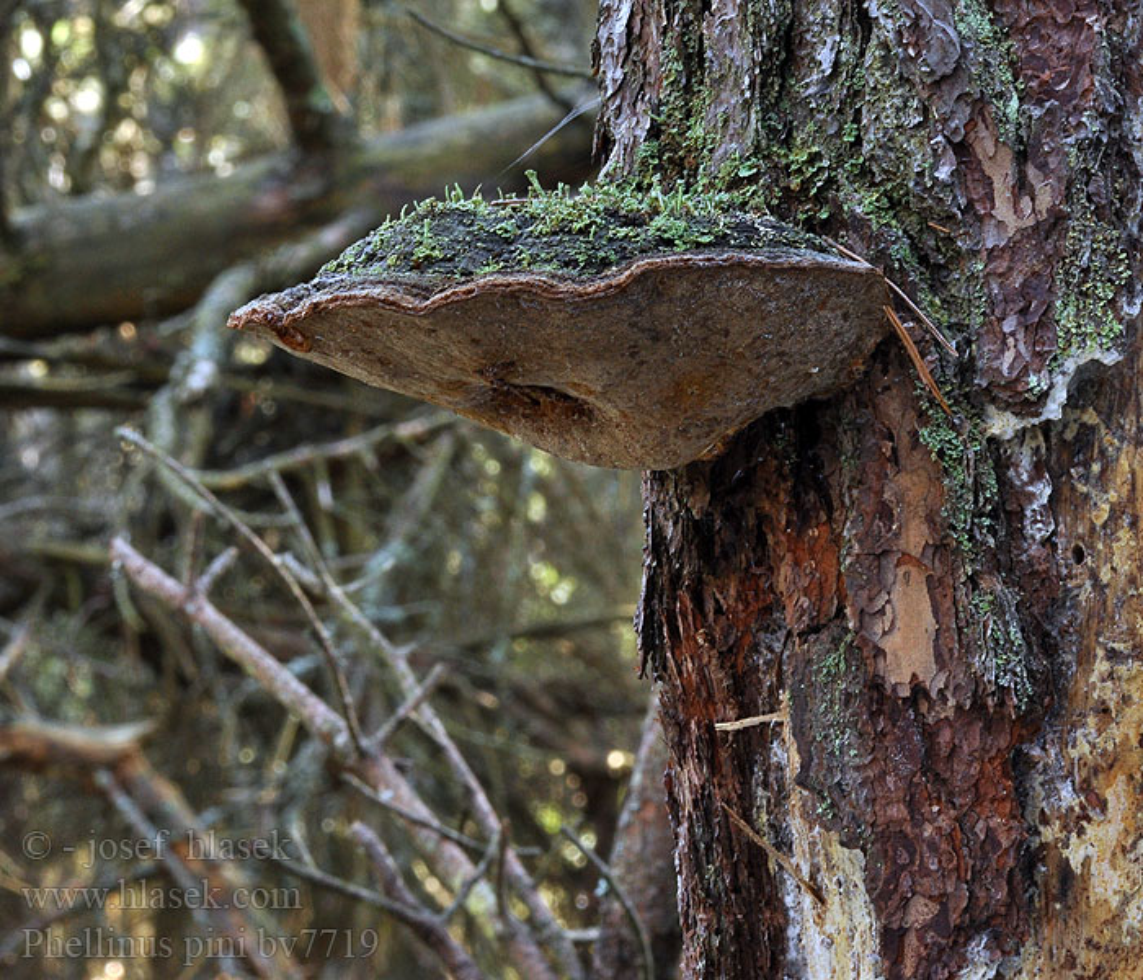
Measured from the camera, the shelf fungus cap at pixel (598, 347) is 378mm away.
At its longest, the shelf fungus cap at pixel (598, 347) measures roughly 140mm.
